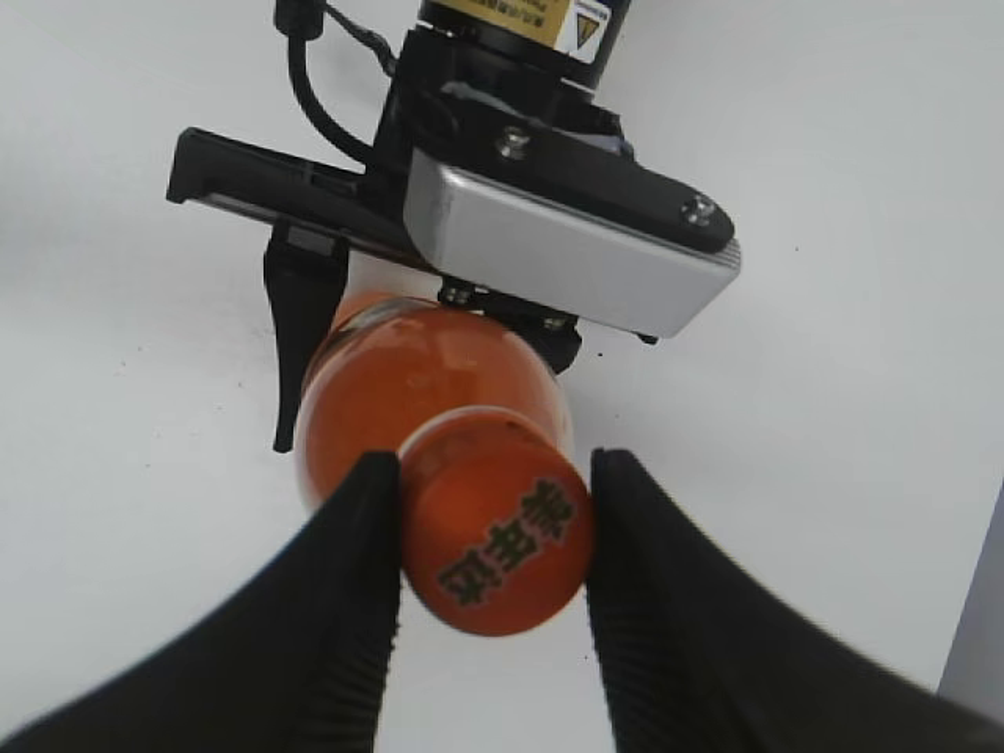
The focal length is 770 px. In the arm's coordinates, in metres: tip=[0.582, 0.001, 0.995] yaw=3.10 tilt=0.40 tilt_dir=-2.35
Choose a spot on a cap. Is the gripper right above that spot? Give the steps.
Cap: pixel (498, 527)
Where the gripper would land: (498, 510)
Error right in the picture ≈ -0.003 m
Error up in the picture ≈ 0.002 m
Picture right, in the arm's axes = (cos(yaw), sin(yaw)) = (cos(3.10), sin(3.10)) = (-0.999, 0.042)
Picture up, in the arm's axes = (-sin(yaw), cos(yaw)) = (-0.042, -0.999)
Move = error right * picture right + error up * picture up = -0.003 * (-0.999, 0.042) + 0.002 * (-0.042, -0.999) = (0.003, -0.002) m
Target = tip + move = (0.582, 0.001) + (0.003, -0.002) = (0.585, -0.001) m
Length of the move = sqrt(0.003^2 + (-0.002)^2) = 0.004 m
Lined up (within 0.02 m)? 0.004 < 0.02, so yes
